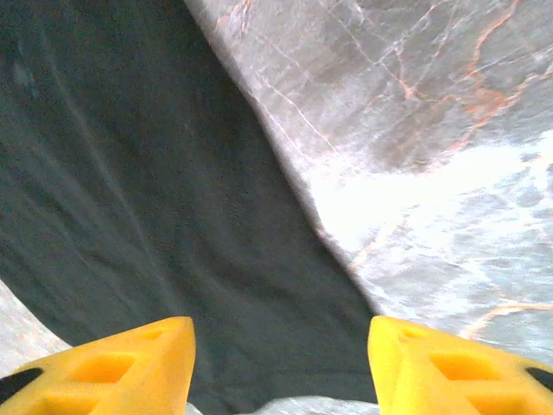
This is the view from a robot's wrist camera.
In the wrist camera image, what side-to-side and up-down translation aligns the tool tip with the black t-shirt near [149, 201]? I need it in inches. 2.6 inches left and 0.1 inches up.
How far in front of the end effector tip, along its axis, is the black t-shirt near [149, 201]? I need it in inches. Roughly 3.2 inches.
